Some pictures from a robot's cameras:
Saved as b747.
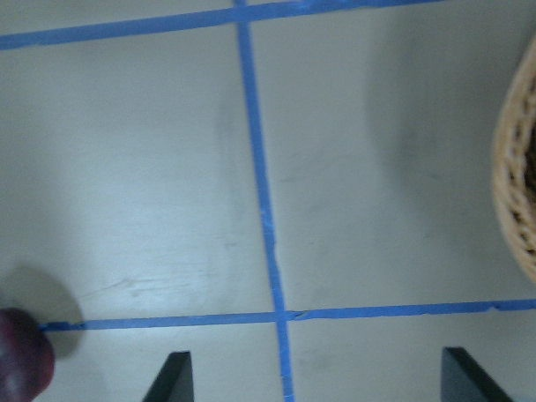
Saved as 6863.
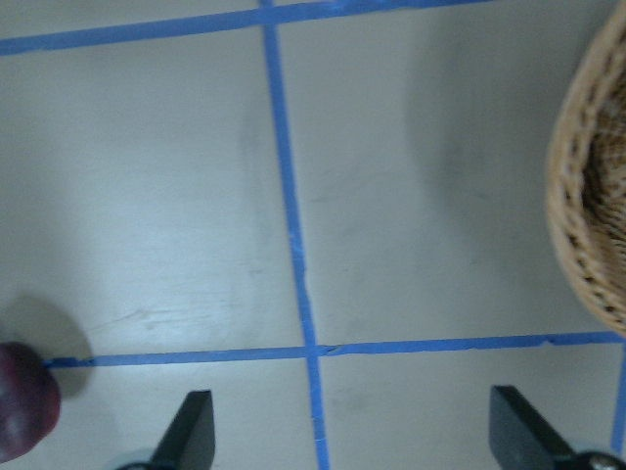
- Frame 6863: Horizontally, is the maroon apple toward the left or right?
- left
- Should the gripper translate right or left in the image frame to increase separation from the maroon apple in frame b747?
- right
